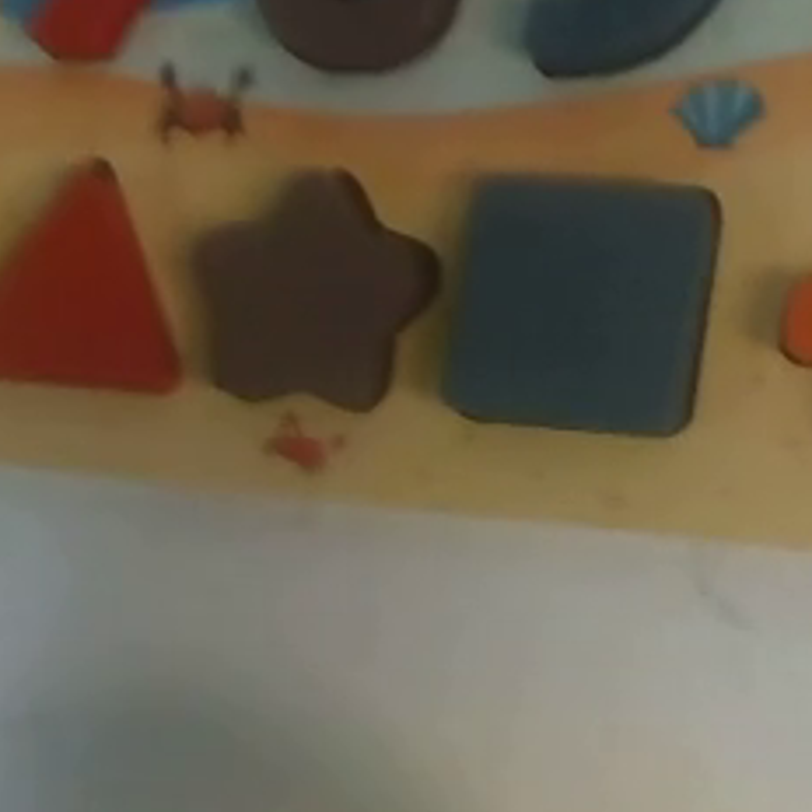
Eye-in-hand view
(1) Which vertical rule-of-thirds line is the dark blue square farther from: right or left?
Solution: left
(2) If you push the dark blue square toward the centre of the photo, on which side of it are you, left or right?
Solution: right
